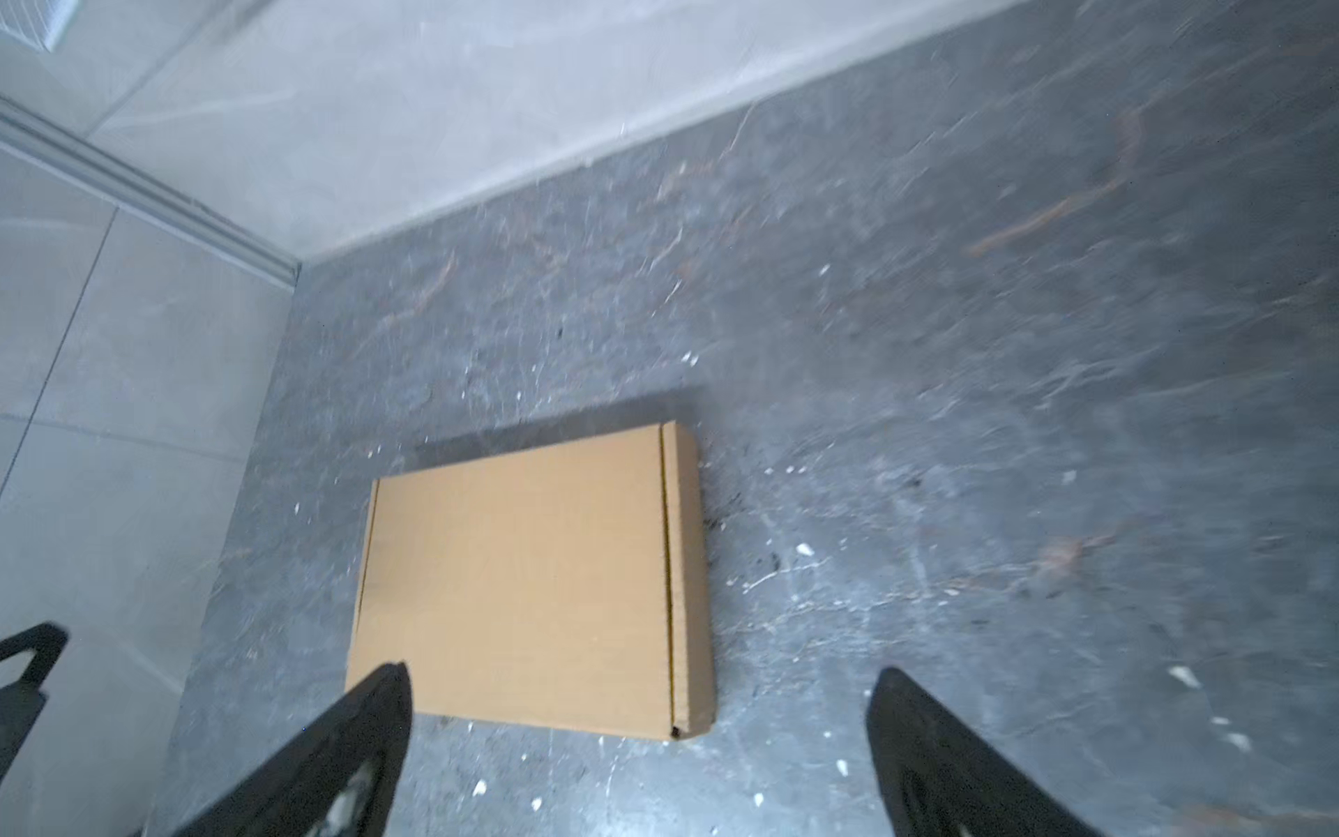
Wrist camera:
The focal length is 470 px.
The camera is 307 millimeters above the work surface.
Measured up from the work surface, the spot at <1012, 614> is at 0 millimeters.
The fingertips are 214 millimeters off the work surface.
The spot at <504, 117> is 46 millimeters above the work surface.
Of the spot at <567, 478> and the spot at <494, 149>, the spot at <494, 149> is lower.
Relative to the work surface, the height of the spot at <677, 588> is 50 millimeters.
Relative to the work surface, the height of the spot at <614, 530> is 51 millimeters.
